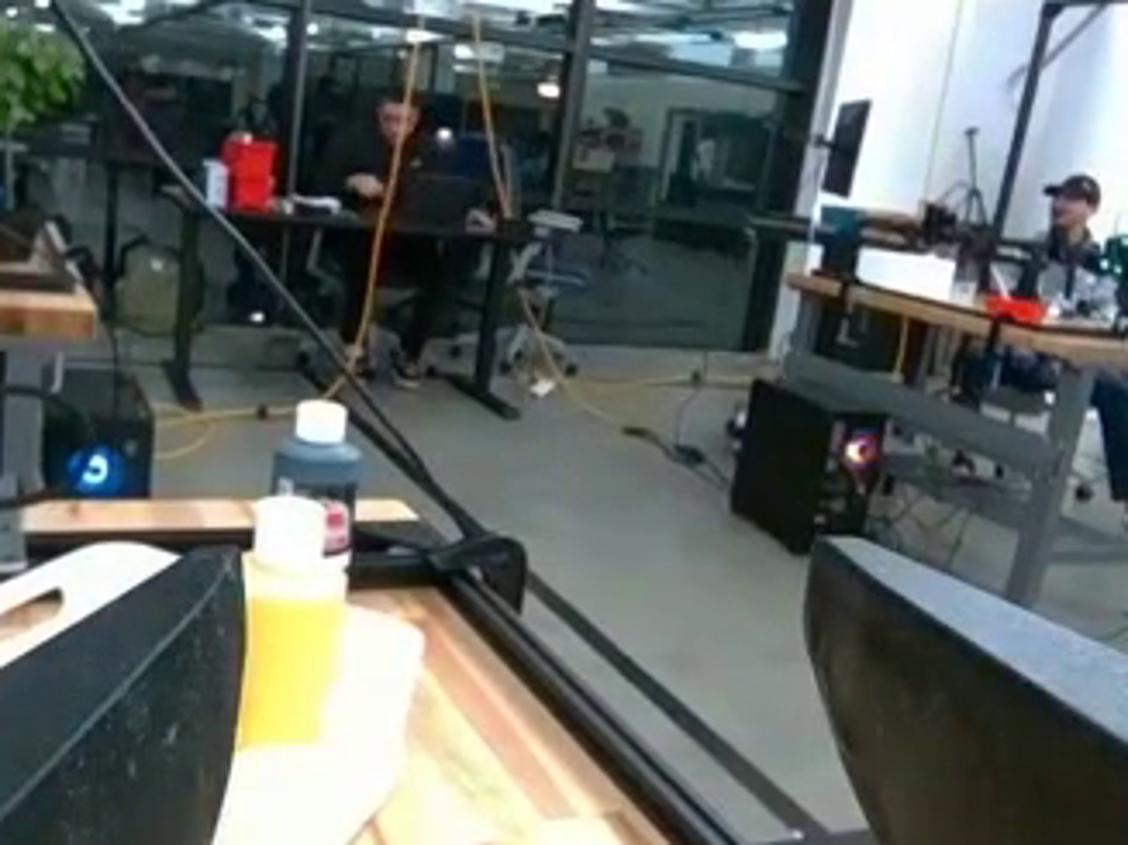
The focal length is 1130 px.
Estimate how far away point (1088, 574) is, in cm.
358.3
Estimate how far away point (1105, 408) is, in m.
3.368
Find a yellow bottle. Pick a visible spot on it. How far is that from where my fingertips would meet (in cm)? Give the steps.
Where the fingertips would meet: at (557, 613), depth ≈ 10.9 cm
Yellow bottle: at (294, 581), depth ≈ 43.6 cm
Ahead = object depth − fingertip depth = 43.6 − 10.9 = 32.7 cm
Right of the fingertips ≈ -7.0 cm
Down from the fingertips ≈ 4.3 cm
Total distance = √(ahead² + right² + down²) = √(32.7² + (-7.0)² + 4.3²) = 33.7 cm
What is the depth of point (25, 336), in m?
1.647
